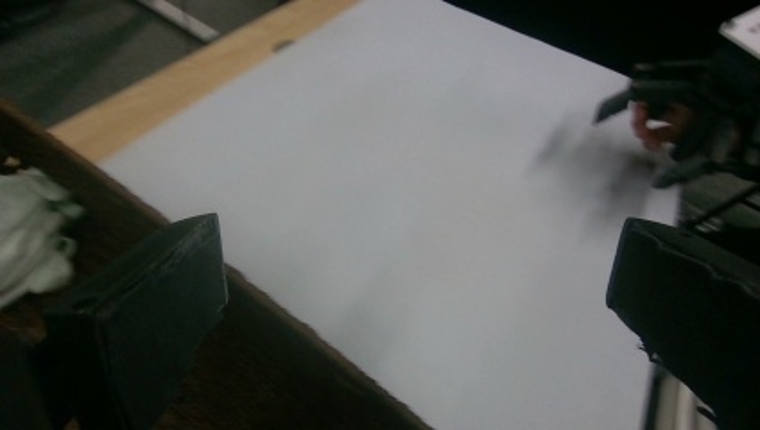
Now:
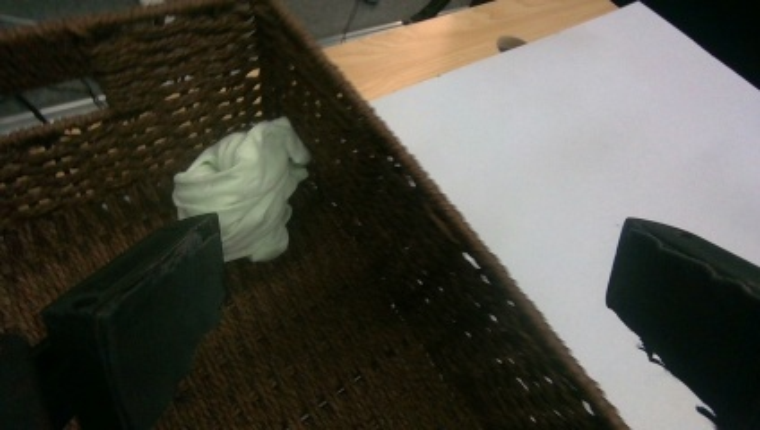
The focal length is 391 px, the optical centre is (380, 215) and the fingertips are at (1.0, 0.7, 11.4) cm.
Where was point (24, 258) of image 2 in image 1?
out of view
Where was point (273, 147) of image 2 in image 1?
[15, 192]
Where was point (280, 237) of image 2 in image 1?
[56, 265]
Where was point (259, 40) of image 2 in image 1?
out of view
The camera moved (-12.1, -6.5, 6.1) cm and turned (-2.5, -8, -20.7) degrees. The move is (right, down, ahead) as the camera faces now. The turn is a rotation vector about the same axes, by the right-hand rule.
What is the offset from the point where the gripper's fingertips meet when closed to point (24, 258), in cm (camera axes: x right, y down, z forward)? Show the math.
Same point in image 1: out of view, so can't triangulate
Depth by eye ≈ 22.3 cm
Right of the camera ≈ -20.6 cm
Down from the camera ≈ 2.5 cm
Offset = (right, down, depth) − fingertips = (-20.6, 2.5, 22.3) − (1.0, 0.7, 11.4) = (-21.6, 1.8, 10.9) cm
Between the fingers? no
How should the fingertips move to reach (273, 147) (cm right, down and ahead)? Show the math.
Same point in image 1: (15, 192)
Lens distortion: small
Corrected for the turn = (15, 192) rotated by (2.5, 8, 20.7) degrees = (132, 72)
Parallax in x = 132 − 273 = -141 px
Pixels from centre = 132 − 380 = -248 px
Depth = (focal length × move right − pixels from centre × move ahead) / parallax = (391 × (-12.1) − (-248) × 6.1) / (-141) = (-4731.1 − (-1512.8)) / (-141) = -3218.3 / (-141) = 22.8 cm
Right of the camera = (x − centre x) × depth / focal length = (273 − 380) × 22.8 / 391 = -6.2 cm
Down from the camera = (y − centre y) × depth / focal length = (147 − 215) × 22.8 / 391 = -4.0 cm
Offset = (right, down, depth) − fingertips = (-6.2, -4.0, 22.8) − (1.0, 0.7, 11.4) = (-7.2, -4.7, 11.4) cm
Between the fingers? no
